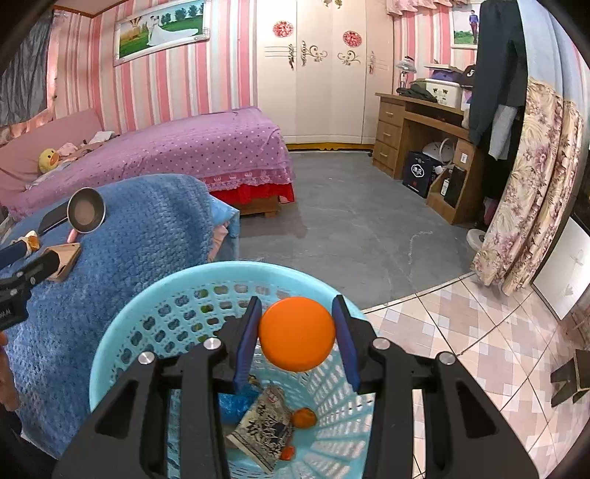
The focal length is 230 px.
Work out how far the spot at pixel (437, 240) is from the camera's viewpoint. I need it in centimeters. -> I'd say 110.3 cm.
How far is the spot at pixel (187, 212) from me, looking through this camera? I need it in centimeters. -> Close to 40.4 cm.
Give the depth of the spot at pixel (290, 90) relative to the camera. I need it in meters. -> Looks like 1.952 m.
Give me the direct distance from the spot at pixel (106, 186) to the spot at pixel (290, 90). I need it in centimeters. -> About 213.7 cm.
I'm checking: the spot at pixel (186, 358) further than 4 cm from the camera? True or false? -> true
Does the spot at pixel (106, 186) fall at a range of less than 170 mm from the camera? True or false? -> false
